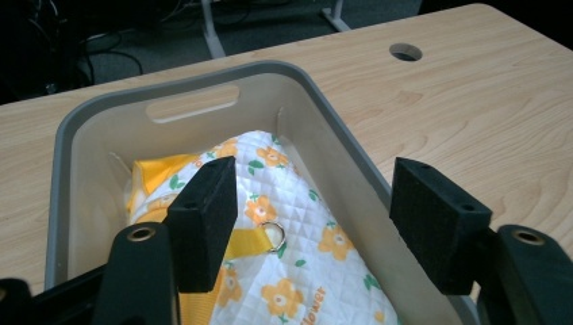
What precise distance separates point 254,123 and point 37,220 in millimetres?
217

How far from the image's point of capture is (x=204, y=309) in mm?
168

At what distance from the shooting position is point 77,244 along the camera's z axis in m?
0.17

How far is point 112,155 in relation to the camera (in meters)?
0.25

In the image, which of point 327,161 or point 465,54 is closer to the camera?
point 327,161

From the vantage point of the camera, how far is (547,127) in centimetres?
35.1

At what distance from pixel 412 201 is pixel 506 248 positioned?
3.1cm

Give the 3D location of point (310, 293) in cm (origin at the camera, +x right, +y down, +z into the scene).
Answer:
(1.6, 8.9, 20.1)

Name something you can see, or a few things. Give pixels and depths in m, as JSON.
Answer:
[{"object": "grey bin", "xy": [81, 122], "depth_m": 0.218}, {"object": "quilted flowered cloth", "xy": [284, 264], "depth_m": 0.221}, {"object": "table", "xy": [473, 107], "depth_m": 0.368}]

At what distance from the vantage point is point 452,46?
45.2cm

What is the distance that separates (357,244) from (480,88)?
30.5 cm

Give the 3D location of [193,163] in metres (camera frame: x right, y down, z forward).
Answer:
(-0.078, 0.000, 0.247)

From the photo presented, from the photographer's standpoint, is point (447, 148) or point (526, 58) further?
point (526, 58)

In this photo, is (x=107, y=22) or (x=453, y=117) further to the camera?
(x=107, y=22)

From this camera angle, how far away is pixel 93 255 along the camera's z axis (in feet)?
0.62

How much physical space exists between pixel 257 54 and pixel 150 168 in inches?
9.48

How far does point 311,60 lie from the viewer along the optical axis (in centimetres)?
42.0

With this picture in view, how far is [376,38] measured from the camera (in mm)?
461
